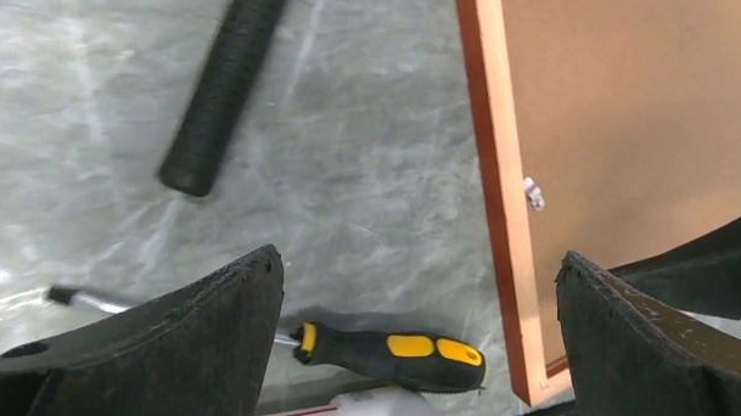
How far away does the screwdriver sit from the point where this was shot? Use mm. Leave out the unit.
256
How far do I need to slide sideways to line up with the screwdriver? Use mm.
left 5
